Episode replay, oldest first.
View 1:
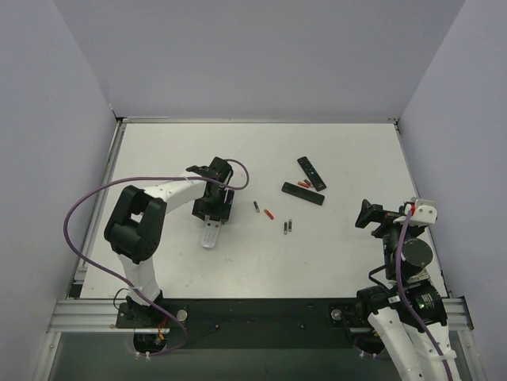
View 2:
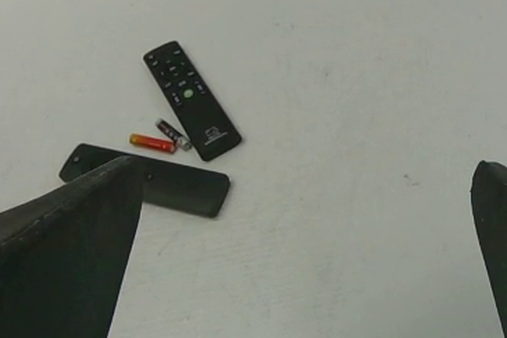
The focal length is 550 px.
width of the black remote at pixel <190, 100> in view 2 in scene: 4 cm
